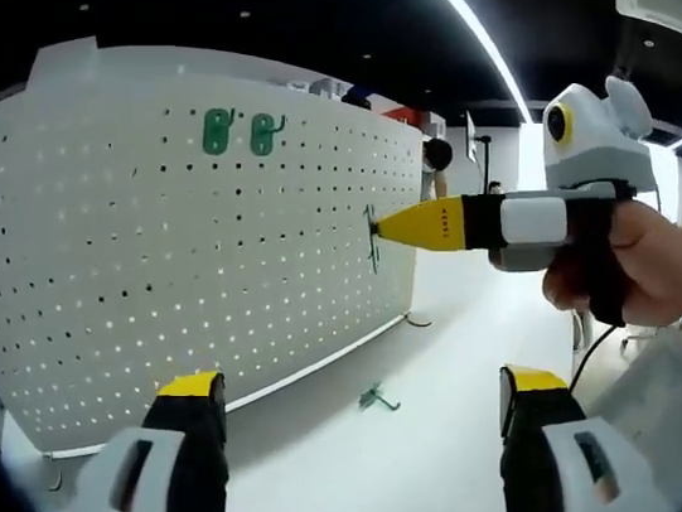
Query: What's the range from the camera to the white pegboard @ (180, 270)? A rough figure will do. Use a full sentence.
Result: In camera coordinates, the white pegboard @ (180, 270) has a depth of 22 cm.
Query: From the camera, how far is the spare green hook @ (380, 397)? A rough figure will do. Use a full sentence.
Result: The z-distance from the camera to the spare green hook @ (380, 397) is 31 cm.
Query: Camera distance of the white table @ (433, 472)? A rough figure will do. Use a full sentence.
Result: In camera coordinates, the white table @ (433, 472) has a depth of 19 cm.
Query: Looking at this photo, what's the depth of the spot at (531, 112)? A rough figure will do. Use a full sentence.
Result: The depth of the spot at (531, 112) is 364 cm.
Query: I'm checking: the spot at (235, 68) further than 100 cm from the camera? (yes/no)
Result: Yes.
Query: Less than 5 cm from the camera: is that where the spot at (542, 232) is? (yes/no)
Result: No.
